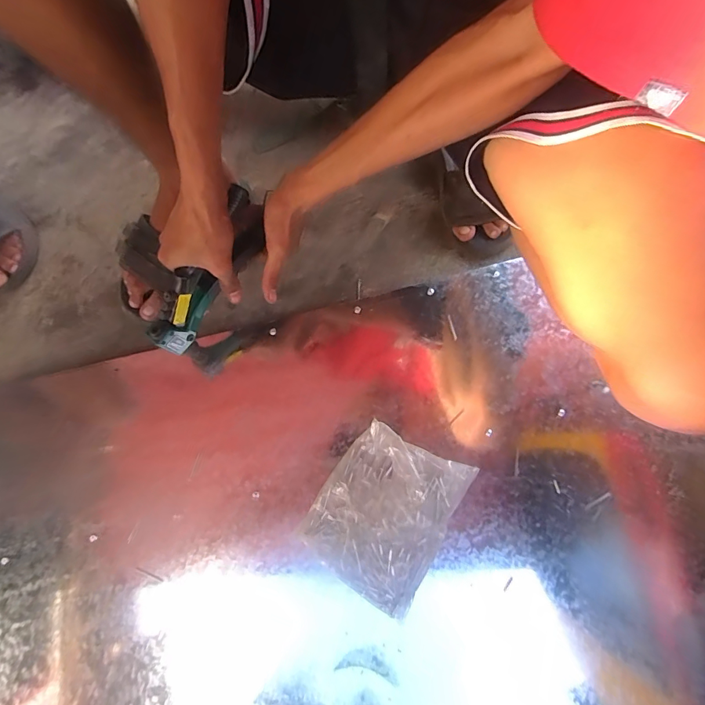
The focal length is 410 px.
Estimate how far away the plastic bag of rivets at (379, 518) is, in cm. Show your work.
Endpoints: (418, 446), (347, 585)
True size ~ 18.1 cm
Apparent size = sqrt((418 - 347)**2 + (585 - 446)**2) = 156 px
Depth = focal length * true size / apparent size = 410 * 18.1 / 156 = 47.6 cm
